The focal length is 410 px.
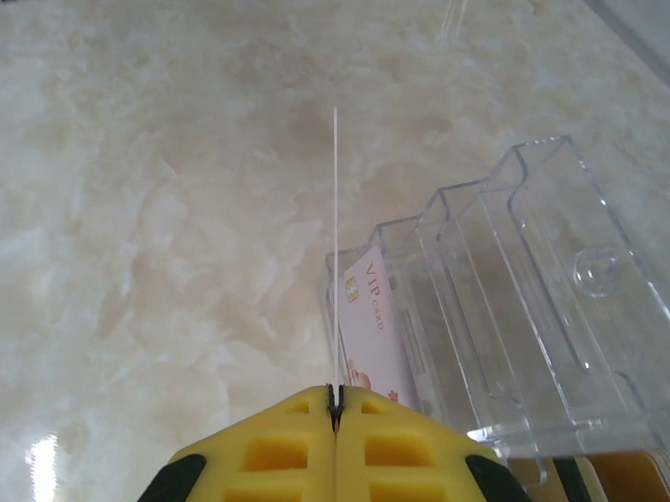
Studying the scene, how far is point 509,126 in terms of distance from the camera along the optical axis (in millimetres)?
289

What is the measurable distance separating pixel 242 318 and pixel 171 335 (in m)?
0.04

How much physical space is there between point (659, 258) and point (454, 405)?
158mm

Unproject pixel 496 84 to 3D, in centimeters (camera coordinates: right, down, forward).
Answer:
(12.1, -12.9, 30.7)

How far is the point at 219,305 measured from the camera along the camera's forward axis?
229mm

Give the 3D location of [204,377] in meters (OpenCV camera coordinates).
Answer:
(-0.067, 0.063, 0.212)

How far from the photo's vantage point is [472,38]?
0.33 meters

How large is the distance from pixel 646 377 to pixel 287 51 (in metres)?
0.32

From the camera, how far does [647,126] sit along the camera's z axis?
29.1 cm

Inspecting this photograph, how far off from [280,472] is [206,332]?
174mm

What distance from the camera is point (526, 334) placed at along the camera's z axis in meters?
0.22

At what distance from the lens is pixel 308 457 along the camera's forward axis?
64mm

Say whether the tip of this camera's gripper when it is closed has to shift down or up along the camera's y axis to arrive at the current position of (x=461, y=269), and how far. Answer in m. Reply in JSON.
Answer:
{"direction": "up", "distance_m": 0.027}

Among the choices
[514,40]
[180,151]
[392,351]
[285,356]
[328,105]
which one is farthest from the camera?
[514,40]

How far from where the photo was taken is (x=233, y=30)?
13.02 inches

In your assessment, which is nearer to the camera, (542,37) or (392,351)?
(392,351)

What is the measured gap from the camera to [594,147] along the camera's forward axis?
0.923ft

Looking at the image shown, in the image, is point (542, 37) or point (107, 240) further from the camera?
point (542, 37)

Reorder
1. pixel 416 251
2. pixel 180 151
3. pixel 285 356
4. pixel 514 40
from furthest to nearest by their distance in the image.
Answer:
1. pixel 514 40
2. pixel 180 151
3. pixel 416 251
4. pixel 285 356

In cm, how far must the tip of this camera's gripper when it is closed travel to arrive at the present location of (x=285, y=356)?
12.8

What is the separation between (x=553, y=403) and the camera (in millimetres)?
208

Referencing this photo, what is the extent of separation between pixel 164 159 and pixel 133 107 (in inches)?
2.23

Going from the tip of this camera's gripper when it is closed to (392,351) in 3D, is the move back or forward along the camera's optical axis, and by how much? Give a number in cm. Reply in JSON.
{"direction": "forward", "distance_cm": 8.2}

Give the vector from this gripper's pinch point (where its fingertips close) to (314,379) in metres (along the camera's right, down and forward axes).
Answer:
(-0.011, 0.028, 0.119)

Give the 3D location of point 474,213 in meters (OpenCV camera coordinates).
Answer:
(0.087, -0.026, 0.257)

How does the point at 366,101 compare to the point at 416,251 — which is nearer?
the point at 416,251

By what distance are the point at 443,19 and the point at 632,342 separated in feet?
0.92
